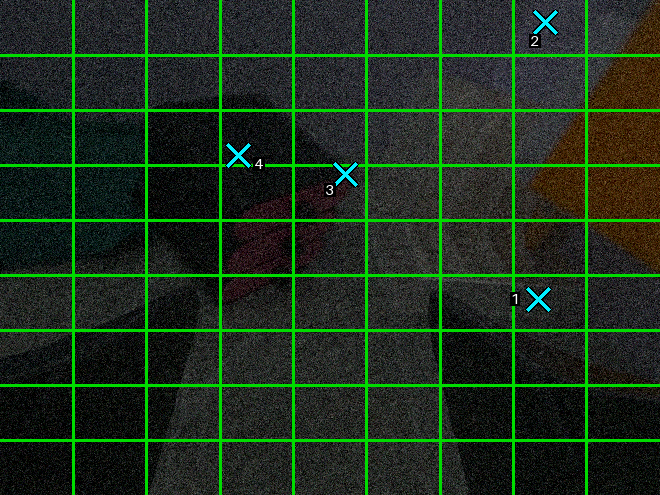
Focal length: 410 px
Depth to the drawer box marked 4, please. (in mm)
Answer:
459
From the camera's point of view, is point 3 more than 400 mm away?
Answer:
yes
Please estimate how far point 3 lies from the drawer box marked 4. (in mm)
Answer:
137
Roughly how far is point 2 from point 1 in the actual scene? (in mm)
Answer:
573
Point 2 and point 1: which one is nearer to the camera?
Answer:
point 1
